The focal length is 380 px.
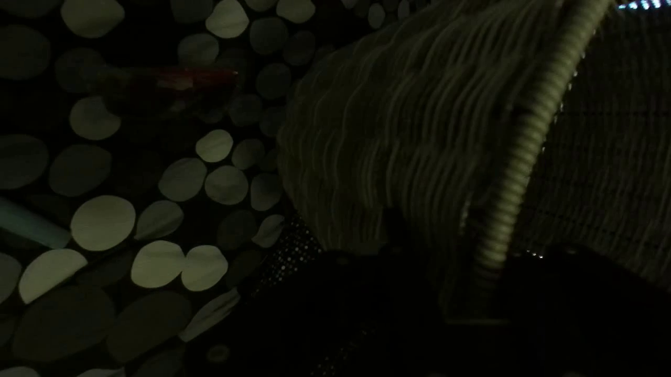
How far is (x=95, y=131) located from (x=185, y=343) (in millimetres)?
270

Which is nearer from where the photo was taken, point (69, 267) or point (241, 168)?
point (69, 267)

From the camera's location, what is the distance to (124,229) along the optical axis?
39.1 cm

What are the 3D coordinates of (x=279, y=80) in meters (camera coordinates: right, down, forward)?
(-0.070, -0.131, 0.461)

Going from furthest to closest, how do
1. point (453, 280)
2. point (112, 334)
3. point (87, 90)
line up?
point (112, 334), point (87, 90), point (453, 280)

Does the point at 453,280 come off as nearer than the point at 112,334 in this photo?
Yes

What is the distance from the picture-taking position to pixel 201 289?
46.4cm

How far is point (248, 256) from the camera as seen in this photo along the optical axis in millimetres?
497

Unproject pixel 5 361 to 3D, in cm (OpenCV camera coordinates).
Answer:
(-29.9, 15.5, 34.7)

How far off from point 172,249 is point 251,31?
256 mm

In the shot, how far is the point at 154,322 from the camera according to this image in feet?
1.422

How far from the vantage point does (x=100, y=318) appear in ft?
1.288

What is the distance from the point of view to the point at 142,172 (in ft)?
1.278

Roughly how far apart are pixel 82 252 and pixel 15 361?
0.110 meters

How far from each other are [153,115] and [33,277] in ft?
0.592

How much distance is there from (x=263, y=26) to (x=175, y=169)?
0.184 metres

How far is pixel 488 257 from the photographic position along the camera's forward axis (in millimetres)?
111

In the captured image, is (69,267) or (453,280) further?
(69,267)

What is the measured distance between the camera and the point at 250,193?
47.7 cm

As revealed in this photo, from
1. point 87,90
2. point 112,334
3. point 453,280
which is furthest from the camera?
point 112,334

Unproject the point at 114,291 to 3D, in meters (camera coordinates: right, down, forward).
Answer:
(-0.230, 0.105, 0.396)

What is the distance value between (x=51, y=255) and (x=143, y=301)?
104mm

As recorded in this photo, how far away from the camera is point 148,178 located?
15.54 inches
